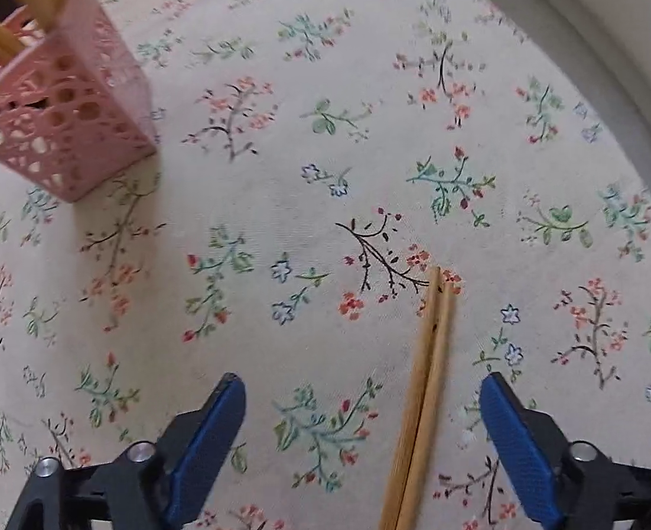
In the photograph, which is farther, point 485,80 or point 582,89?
point 582,89

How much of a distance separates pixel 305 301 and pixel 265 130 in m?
0.09

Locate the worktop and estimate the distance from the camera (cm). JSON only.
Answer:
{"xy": [305, 146], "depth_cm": 17.2}

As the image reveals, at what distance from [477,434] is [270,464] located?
9.2 centimetres

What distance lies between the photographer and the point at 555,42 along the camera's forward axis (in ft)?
1.66

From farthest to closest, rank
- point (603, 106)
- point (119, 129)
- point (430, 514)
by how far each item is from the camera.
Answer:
point (603, 106) > point (119, 129) > point (430, 514)

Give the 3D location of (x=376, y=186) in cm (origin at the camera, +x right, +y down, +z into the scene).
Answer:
(2.3, -3.6, 16.5)

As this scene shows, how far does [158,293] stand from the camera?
16.0cm

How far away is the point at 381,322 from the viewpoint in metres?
0.15

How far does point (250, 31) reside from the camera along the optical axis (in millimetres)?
195

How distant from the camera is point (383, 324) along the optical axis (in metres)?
0.15

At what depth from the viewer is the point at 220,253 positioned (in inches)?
6.38

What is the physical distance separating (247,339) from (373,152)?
104mm

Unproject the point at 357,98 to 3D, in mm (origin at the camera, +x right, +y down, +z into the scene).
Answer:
(15, -88, 177)

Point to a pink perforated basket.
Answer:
(64,122)

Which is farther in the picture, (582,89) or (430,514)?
(582,89)

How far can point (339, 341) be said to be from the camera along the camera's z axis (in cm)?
15.0

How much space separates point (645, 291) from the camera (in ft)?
0.47

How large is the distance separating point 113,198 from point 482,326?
0.20m
